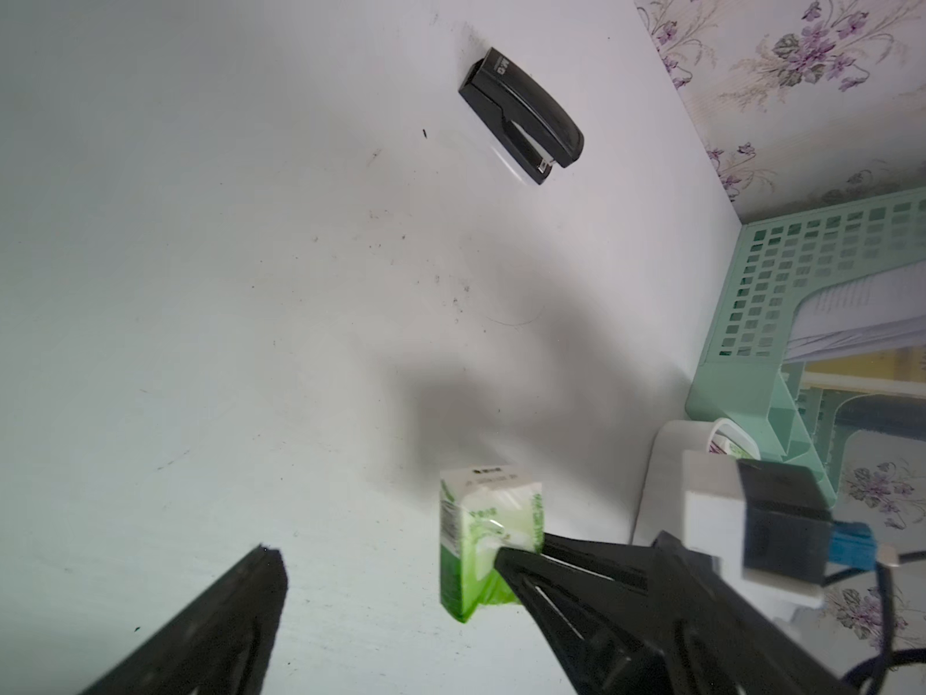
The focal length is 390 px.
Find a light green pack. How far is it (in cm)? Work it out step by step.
Pixel: (490, 503)
Endpoints: (440, 544), (542, 543)
Size in pixels = √((542 − 440)² + (544 − 543)²) = 102 px
True size ≈ 5.8 cm
Depth = focal length × true size / size in pixels = 390 × 5.8 / 102 = 22.2 cm
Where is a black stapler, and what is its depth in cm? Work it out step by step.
Pixel: (513, 105)
Endpoints: (475, 63), (567, 165)
Size in pixels = √((567 − 475)² + (165 − 63)²) = 137 px
True size ≈ 10.1 cm
Depth = focal length × true size / size in pixels = 390 × 10.1 / 137 = 28.8 cm
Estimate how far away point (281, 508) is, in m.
0.229
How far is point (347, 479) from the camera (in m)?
0.251
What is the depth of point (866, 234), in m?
0.483
